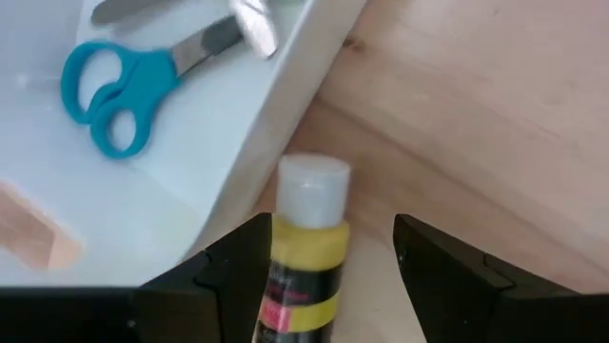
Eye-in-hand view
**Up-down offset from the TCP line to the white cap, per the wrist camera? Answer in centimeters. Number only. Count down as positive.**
-1.8

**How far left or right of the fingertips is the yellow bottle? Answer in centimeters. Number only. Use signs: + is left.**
0.9

